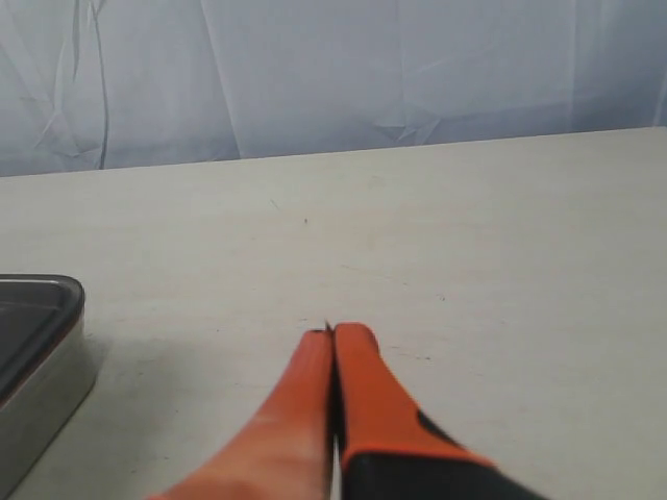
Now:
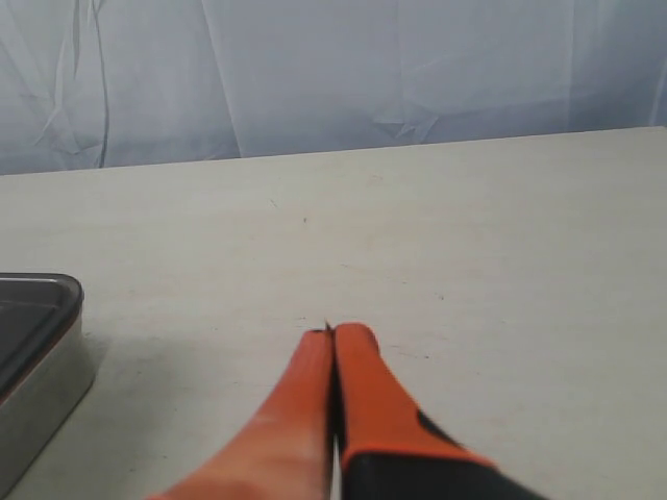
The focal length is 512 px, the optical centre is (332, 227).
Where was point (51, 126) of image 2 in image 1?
[51, 129]
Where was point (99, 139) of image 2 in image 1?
[99, 141]
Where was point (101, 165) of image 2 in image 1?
[101, 167]
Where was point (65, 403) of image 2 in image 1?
[66, 405]
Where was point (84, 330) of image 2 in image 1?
[86, 332]
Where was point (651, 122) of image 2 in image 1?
[655, 123]
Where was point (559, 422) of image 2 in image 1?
[560, 422]
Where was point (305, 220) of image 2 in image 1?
[306, 221]
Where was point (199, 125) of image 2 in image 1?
[199, 127]
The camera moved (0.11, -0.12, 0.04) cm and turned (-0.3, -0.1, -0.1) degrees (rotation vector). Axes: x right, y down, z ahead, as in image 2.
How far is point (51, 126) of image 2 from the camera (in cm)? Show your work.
Match in image 1: (51, 129)
Lens distortion: small
Without the rotation = (51, 129) rotated by (0.3, 0.1, 0.1) degrees = (52, 126)
Disparity in x = 52 − 51 = 1 px, too small to triangulate
Depth ≈ 77.9 cm
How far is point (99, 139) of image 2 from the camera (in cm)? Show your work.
Match in image 1: (99, 141)
Lens distortion: small
Without the rotation = (99, 141) rotated by (0.3, 0.1, 0.1) degrees = (100, 138)
Disparity in x = 100 − 99 = 1 px, too small to triangulate
Depth ≈ 78.3 cm
